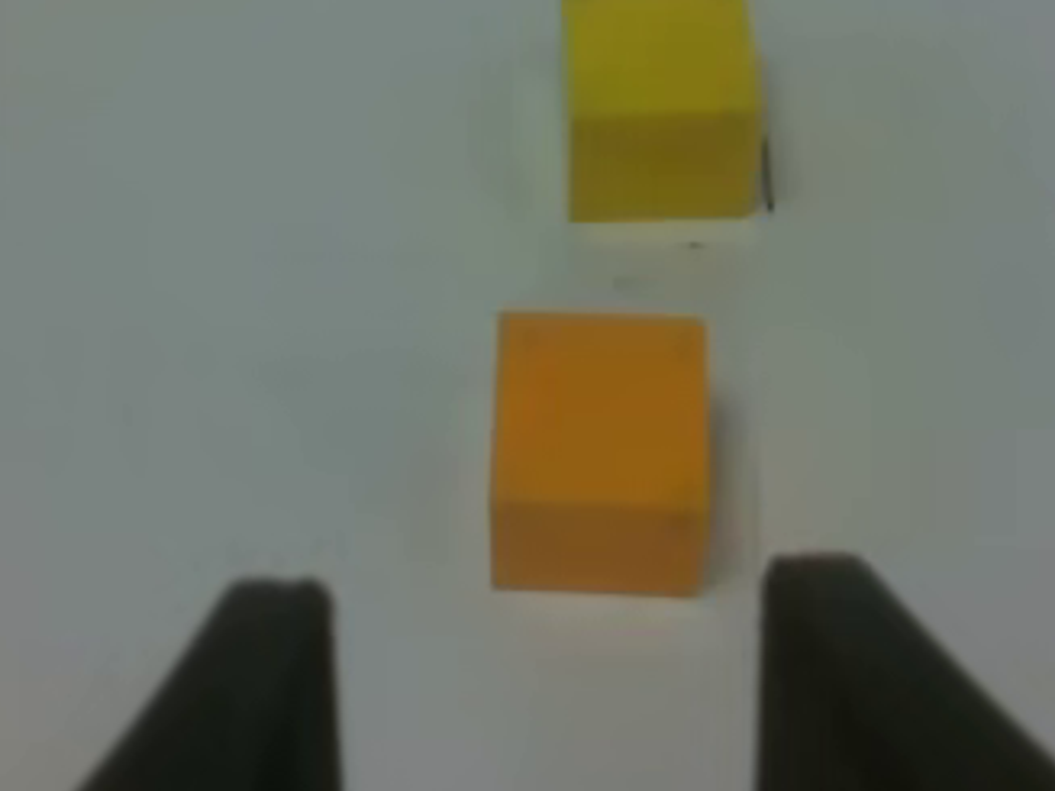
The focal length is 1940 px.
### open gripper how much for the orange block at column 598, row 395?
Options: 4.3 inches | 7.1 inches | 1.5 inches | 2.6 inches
1.5 inches

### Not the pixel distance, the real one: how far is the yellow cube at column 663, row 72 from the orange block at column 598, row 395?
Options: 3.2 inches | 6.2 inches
3.2 inches

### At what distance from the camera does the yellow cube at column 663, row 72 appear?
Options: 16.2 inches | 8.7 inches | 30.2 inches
16.2 inches

